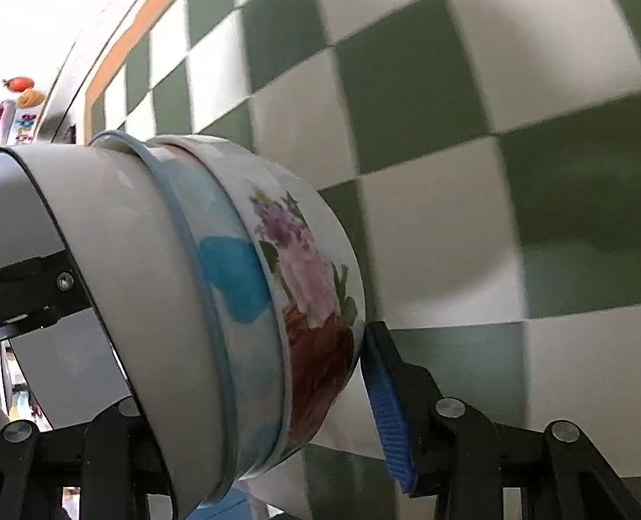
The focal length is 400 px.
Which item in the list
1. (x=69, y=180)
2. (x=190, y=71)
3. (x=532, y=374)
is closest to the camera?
(x=69, y=180)

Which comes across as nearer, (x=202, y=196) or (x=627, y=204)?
(x=202, y=196)

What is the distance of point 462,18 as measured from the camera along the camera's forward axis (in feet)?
0.471

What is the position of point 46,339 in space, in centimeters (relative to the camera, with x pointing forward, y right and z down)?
(13.9, -11.4, 3.6)

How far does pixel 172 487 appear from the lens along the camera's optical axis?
67 mm

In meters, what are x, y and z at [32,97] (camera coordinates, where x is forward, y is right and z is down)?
(0.543, -0.513, -0.284)

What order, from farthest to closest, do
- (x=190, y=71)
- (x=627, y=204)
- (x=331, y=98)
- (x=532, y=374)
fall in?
1. (x=190, y=71)
2. (x=331, y=98)
3. (x=532, y=374)
4. (x=627, y=204)

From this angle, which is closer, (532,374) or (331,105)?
(532,374)

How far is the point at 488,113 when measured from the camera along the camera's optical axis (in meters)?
0.145

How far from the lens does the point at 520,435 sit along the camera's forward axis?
3.01 inches

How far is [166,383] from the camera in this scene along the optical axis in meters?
0.065

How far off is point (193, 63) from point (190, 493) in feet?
1.010

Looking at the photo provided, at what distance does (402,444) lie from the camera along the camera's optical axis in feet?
0.260

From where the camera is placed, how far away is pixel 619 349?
119 millimetres

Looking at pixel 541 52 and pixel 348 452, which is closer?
pixel 541 52

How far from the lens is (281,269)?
0.275ft

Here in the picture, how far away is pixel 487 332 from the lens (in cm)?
15.7

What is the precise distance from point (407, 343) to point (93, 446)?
0.485ft

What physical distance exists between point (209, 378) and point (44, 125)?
825 millimetres

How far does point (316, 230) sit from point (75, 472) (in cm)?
8.0

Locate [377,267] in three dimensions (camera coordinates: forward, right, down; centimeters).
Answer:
(19.2, 2.7, 0.4)

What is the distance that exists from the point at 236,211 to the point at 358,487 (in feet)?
0.663

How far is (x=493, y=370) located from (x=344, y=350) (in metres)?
0.091
